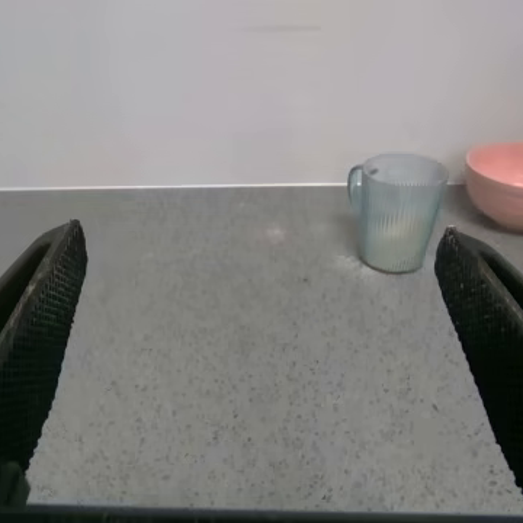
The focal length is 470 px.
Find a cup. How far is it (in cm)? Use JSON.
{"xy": [391, 193], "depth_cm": 46.0}
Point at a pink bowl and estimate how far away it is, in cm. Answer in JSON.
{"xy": [520, 167], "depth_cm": 59.5}
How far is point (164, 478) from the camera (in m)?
0.333
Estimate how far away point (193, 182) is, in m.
0.731
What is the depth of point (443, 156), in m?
0.661
